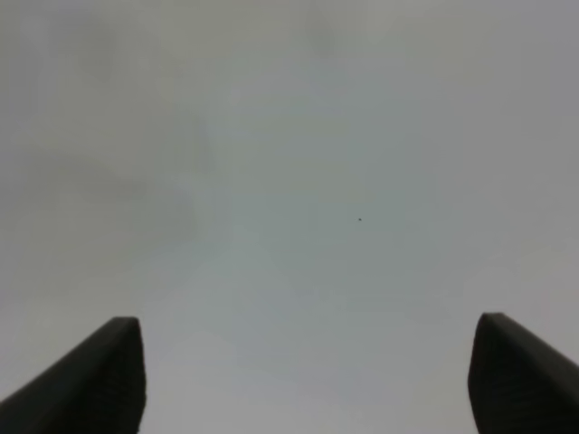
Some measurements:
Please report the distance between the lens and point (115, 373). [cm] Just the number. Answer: 10.5
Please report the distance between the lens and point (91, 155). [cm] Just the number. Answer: 18.5
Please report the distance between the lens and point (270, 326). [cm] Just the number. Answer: 19.0
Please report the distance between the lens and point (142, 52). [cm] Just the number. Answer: 18.3
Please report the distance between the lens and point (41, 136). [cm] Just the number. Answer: 18.4
